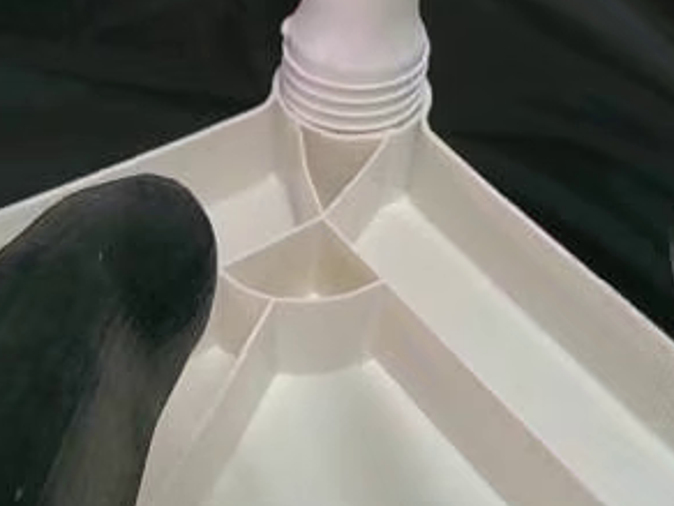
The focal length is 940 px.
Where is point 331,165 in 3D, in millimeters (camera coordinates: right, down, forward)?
(-1, -30, 318)

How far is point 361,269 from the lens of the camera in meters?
0.29

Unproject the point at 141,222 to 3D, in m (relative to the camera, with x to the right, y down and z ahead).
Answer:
(-0.018, -0.003, 0.089)

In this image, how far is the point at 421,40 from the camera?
31.3cm

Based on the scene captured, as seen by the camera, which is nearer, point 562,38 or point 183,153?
point 183,153

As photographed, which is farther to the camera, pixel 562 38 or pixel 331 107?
pixel 562 38

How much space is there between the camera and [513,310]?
0.941 ft

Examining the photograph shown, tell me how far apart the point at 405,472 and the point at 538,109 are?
0.563 ft

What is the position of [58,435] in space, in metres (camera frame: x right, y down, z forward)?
(-0.019, 0.012, 0.065)

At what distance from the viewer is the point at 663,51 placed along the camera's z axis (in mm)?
411

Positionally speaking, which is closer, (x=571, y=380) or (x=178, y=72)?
(x=571, y=380)

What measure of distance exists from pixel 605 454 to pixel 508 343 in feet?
0.14

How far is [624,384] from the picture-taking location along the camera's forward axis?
0.27 m

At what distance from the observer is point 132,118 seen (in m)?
0.35

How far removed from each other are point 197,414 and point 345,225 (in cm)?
8.3

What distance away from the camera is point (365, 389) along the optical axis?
27.0 centimetres

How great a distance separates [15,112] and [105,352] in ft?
1.01

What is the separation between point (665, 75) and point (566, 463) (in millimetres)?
208

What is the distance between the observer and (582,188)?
33.7cm

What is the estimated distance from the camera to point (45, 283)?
74 mm

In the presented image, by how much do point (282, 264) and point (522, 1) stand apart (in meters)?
0.21
